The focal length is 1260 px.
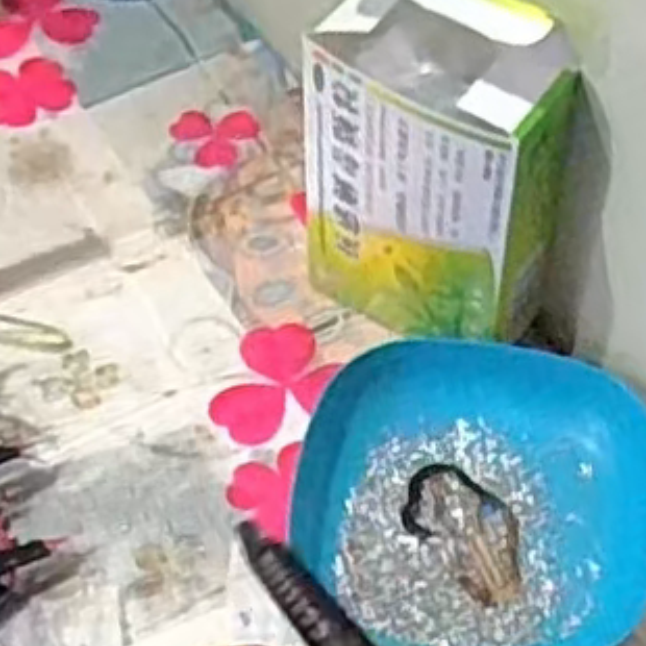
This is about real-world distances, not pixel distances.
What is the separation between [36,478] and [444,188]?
0.655 feet

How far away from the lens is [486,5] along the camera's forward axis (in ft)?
1.384

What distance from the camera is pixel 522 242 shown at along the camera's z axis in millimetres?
488

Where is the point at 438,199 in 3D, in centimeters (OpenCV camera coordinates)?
(4.3, -4.6, 47.3)

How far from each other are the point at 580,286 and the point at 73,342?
217mm

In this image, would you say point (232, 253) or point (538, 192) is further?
point (232, 253)

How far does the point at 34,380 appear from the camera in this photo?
1.769ft

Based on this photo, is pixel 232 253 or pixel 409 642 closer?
pixel 409 642

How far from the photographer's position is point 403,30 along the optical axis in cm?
45.8

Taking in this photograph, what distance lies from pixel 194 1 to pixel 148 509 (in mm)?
307

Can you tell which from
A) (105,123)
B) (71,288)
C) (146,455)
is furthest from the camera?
(105,123)

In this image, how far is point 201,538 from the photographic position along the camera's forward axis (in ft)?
1.622

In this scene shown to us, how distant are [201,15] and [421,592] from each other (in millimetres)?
351

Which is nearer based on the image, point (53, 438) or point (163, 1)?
point (53, 438)

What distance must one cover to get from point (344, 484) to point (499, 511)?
0.062 m

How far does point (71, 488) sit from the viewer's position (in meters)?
0.509

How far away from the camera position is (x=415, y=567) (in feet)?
1.570

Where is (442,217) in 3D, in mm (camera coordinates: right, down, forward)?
(45, -40, 480)

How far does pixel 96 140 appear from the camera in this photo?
63.0cm

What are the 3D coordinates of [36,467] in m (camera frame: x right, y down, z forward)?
(-0.115, 0.059, 0.514)

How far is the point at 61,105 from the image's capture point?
0.647m

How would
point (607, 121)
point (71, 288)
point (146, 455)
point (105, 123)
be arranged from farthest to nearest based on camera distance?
1. point (105, 123)
2. point (71, 288)
3. point (146, 455)
4. point (607, 121)

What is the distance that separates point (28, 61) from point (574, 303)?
0.314m
